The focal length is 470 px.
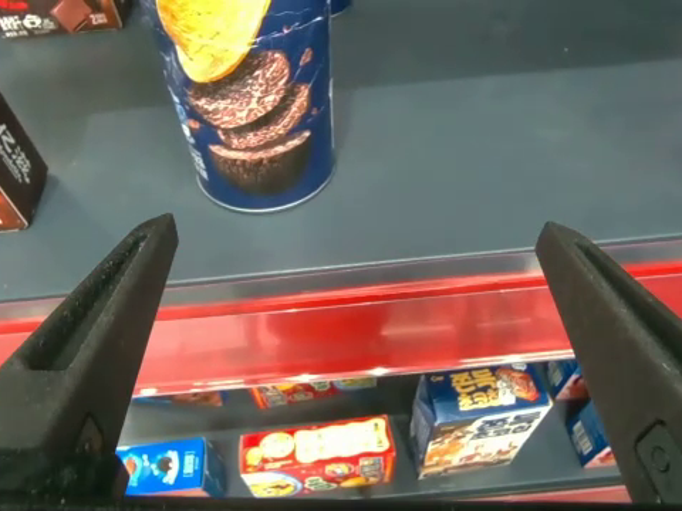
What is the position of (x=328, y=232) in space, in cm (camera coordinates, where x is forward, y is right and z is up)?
(20.2, -0.5, 1.0)

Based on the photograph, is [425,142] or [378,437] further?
[378,437]

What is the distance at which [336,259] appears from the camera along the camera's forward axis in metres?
0.192

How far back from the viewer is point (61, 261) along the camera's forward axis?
0.638 ft

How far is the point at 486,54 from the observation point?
29.4cm

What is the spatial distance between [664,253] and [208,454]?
16.87 inches

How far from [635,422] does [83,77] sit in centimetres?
33.5

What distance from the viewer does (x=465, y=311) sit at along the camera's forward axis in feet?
0.624

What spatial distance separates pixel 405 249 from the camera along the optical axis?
0.194 m

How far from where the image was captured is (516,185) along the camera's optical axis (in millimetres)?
219

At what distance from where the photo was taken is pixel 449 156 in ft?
0.764

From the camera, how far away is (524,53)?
0.294 m

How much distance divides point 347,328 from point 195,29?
12.1cm

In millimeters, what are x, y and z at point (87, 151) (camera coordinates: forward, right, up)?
(244, -137, 56)

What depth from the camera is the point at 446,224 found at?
0.202 meters

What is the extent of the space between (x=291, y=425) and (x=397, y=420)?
0.127 m

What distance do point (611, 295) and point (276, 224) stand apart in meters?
0.138

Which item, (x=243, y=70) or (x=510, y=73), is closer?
(x=243, y=70)

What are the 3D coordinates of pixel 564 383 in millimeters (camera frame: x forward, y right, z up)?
(550, 261, -150)

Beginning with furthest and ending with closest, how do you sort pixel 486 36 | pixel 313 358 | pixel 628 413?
pixel 486 36 → pixel 313 358 → pixel 628 413

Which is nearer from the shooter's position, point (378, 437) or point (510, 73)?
point (510, 73)

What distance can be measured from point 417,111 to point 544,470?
1.492ft

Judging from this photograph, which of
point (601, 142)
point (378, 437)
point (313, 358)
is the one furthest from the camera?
point (378, 437)
